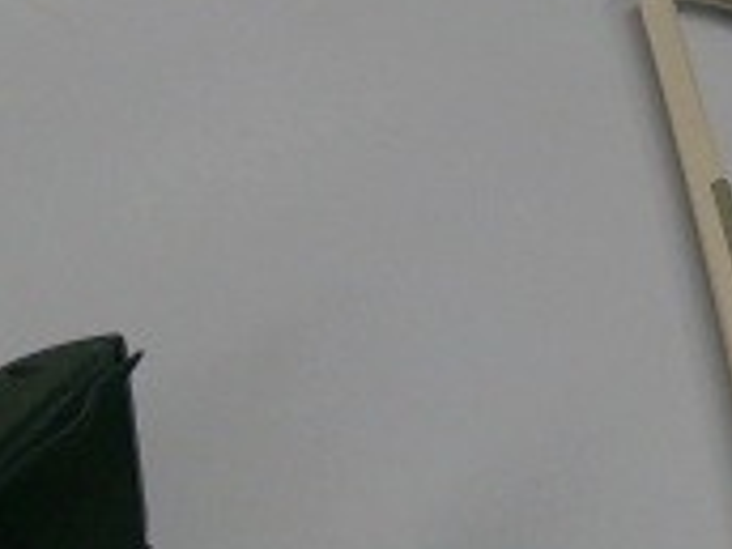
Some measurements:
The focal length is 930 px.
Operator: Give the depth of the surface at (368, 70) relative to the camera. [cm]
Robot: I'd say 32.2 cm.
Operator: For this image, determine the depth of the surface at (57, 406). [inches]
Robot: That's 3.2 in.
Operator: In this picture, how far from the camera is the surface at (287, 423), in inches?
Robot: Close to 8.4 in.
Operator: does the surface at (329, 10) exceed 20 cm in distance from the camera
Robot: yes
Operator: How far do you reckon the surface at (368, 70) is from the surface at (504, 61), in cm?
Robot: Straight line: 4.9 cm.
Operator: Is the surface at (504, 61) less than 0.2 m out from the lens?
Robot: no
